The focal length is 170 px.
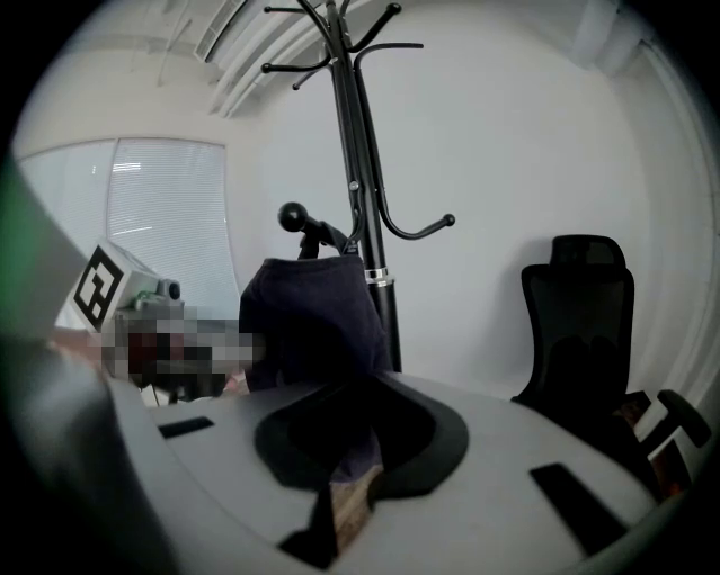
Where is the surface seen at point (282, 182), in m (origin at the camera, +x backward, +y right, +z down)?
(-1.158, -0.618, -0.830)

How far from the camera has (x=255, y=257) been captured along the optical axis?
1.531 metres

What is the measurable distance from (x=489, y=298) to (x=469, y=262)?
19.2 centimetres

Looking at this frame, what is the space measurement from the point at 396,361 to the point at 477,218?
0.702 meters

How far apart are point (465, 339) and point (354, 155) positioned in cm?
90.0

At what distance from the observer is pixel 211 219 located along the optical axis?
1208 millimetres

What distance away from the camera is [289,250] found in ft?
4.183

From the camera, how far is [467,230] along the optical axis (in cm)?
64.9

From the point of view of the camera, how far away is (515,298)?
1.965 ft

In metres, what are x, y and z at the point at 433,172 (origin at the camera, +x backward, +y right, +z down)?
(-0.651, 0.332, -0.523)

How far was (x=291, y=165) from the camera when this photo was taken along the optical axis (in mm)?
1075

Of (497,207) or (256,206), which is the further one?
(256,206)

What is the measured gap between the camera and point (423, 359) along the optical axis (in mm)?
910

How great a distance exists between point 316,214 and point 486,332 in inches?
47.29

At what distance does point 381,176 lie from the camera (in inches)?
8.28

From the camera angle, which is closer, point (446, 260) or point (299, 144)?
point (446, 260)

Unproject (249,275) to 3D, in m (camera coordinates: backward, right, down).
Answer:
(-1.544, -1.112, -0.123)

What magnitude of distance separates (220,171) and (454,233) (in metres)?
2.081

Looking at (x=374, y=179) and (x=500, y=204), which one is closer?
(x=374, y=179)

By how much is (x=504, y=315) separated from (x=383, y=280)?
2.512 feet

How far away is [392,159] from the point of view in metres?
0.722

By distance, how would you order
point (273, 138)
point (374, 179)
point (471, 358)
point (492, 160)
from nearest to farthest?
1. point (374, 179)
2. point (492, 160)
3. point (471, 358)
4. point (273, 138)

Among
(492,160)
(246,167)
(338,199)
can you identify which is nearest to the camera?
(492,160)
